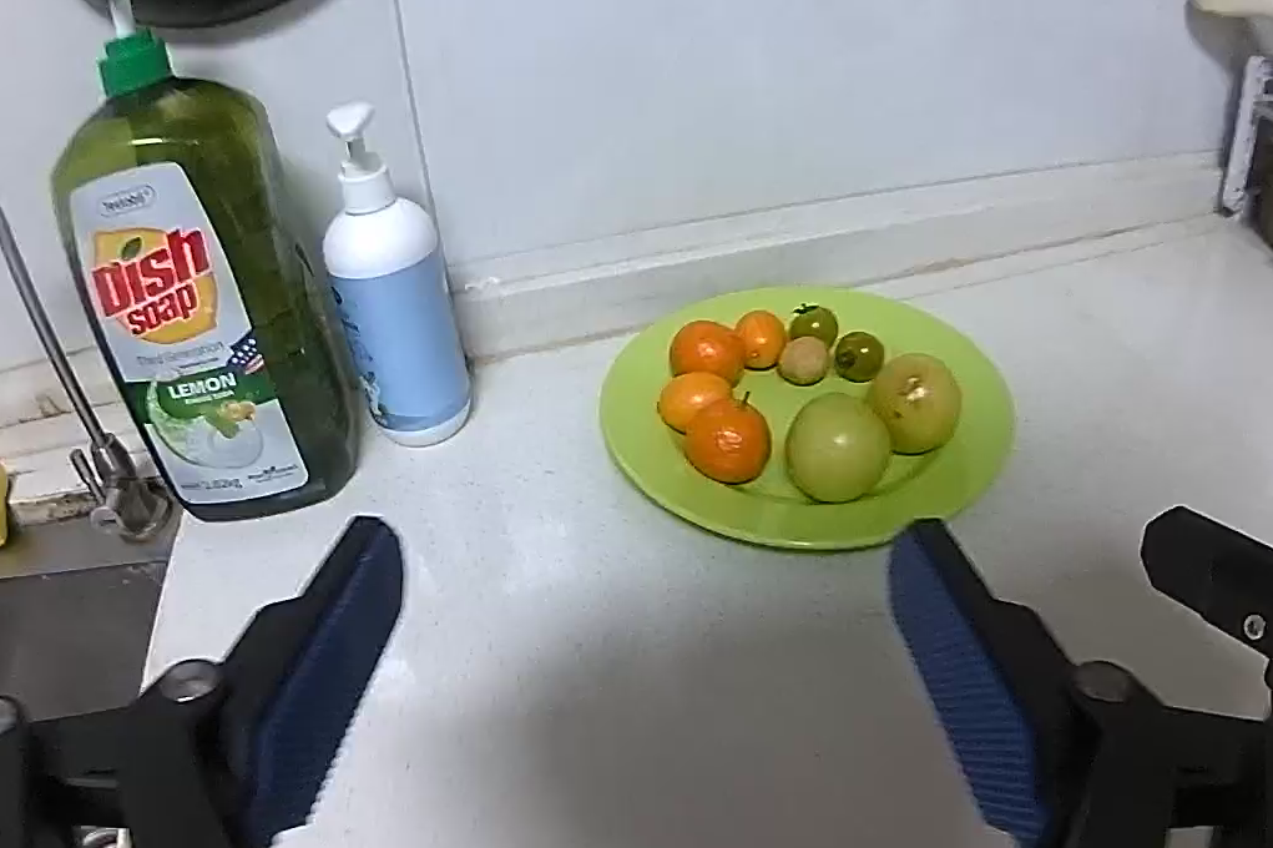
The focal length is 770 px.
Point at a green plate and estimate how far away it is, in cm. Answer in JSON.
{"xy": [768, 511], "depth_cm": 33.5}
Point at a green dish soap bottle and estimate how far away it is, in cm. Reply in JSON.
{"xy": [193, 274], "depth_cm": 29.1}
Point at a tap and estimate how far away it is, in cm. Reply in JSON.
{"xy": [131, 505], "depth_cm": 35.9}
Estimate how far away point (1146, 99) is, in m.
0.540
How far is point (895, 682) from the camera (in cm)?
26.5
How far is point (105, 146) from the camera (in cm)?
25.9
